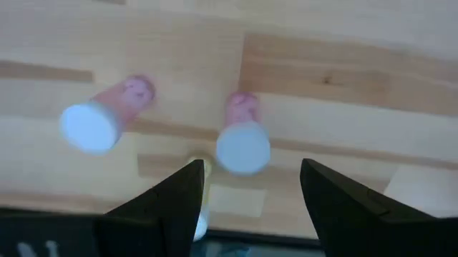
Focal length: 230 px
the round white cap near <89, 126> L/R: left
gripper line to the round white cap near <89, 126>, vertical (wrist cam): up by 20 mm
